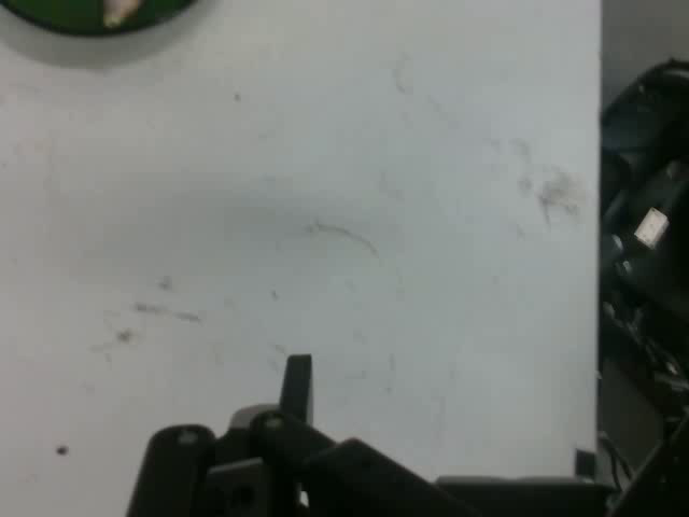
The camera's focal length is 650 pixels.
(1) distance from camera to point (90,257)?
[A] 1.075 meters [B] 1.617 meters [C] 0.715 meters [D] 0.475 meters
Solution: [D] 0.475 meters
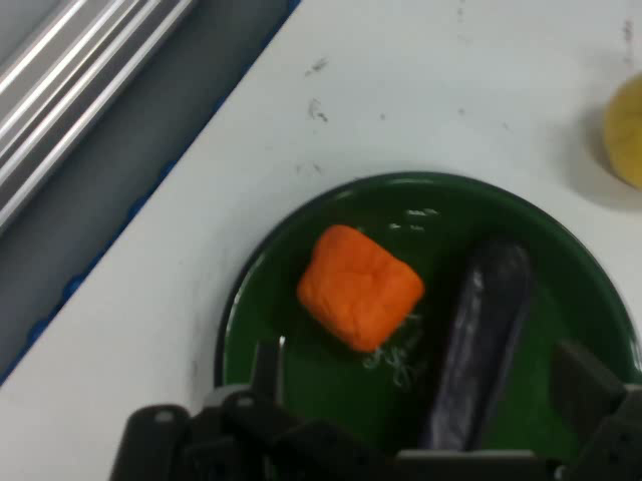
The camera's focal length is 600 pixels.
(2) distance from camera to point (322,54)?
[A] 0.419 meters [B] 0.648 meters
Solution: [A] 0.419 meters
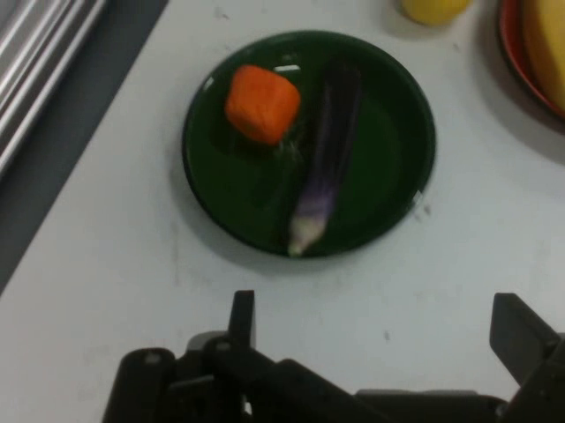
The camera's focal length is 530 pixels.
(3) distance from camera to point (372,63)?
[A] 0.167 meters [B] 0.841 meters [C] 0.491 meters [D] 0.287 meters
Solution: [C] 0.491 meters
